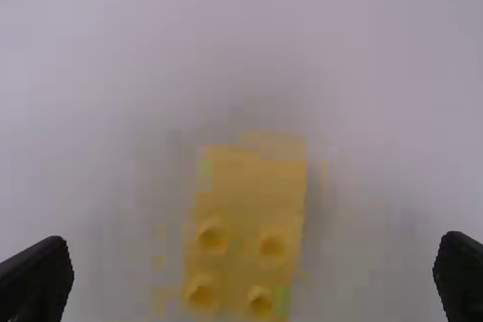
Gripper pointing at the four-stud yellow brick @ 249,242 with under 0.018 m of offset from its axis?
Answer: yes
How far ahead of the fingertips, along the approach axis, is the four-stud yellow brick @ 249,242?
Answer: Approx. 12 mm.
